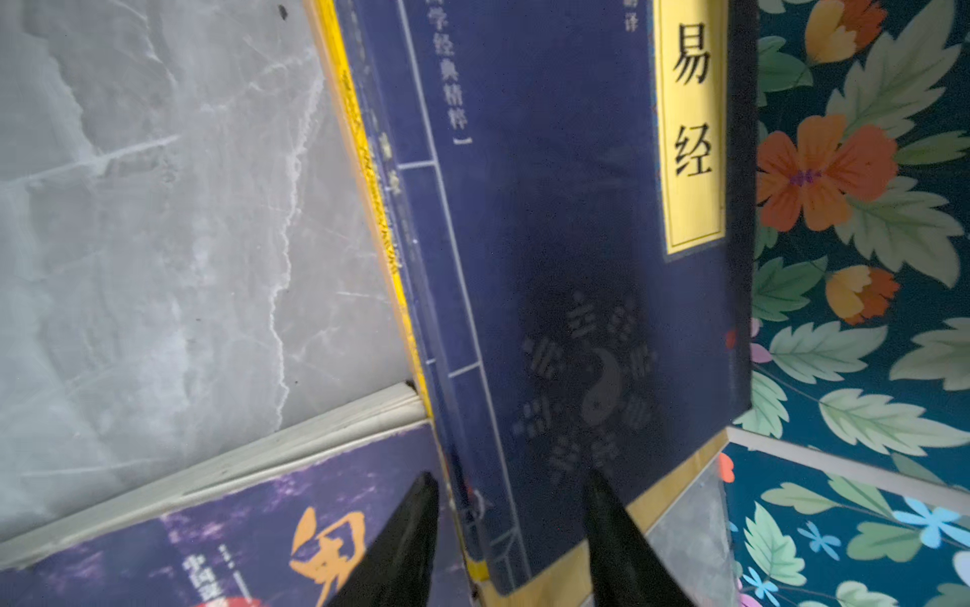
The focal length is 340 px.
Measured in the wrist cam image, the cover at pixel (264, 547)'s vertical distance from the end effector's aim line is 1.1 in down.
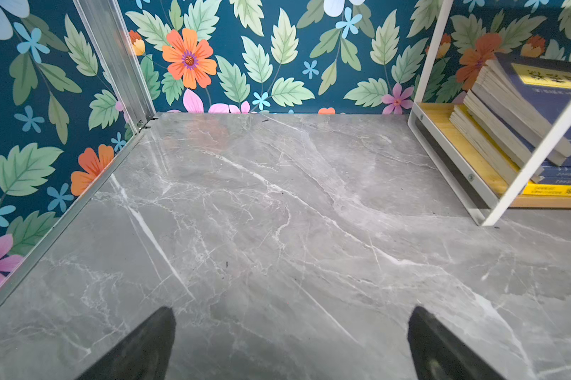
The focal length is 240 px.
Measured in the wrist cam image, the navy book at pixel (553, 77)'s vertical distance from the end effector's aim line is 2.8 in up.
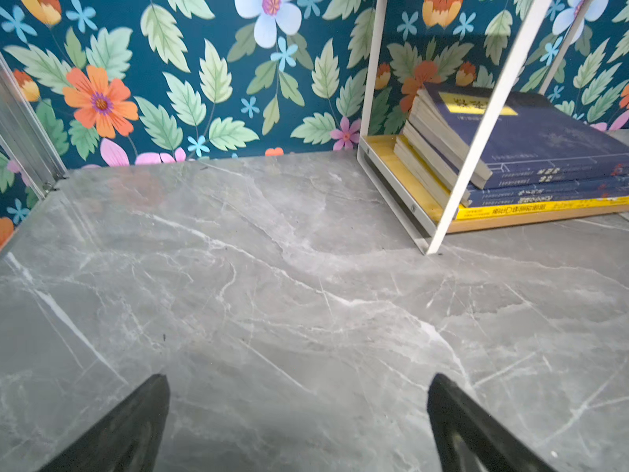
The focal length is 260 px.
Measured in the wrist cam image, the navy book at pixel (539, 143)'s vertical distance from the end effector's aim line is 2.0 in up.
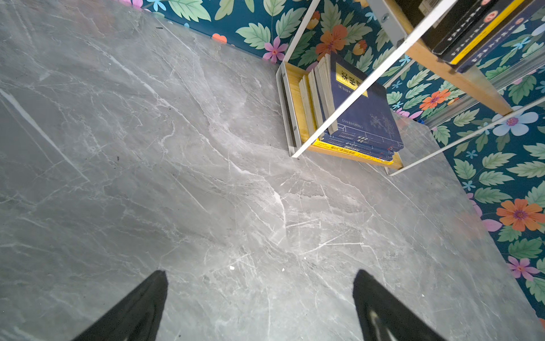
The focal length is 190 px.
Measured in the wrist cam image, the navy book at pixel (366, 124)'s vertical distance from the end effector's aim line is 0.4 in up.
